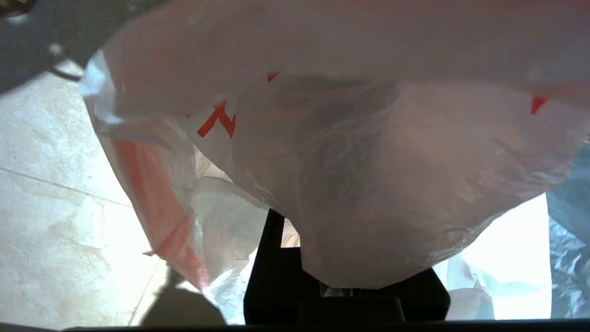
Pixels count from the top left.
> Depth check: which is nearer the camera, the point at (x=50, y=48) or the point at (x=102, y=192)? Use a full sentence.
Comparing how far the point at (x=50, y=48) and the point at (x=102, y=192) are from the camera, the nearer is the point at (x=50, y=48).
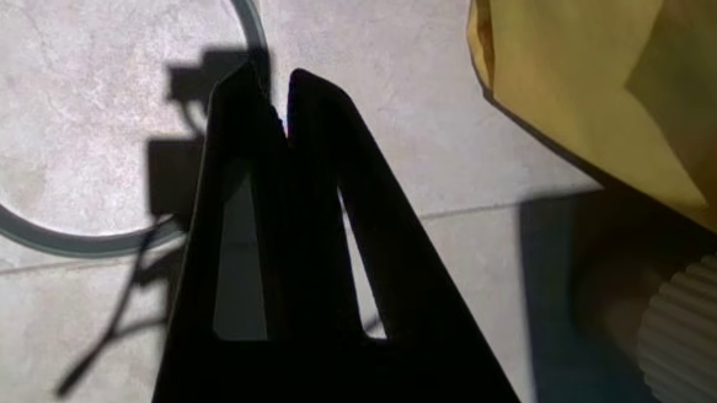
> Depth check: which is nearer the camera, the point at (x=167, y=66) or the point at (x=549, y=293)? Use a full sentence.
Comparing how far the point at (x=167, y=66) and the point at (x=549, y=293) are from the camera, the nearer is the point at (x=167, y=66).
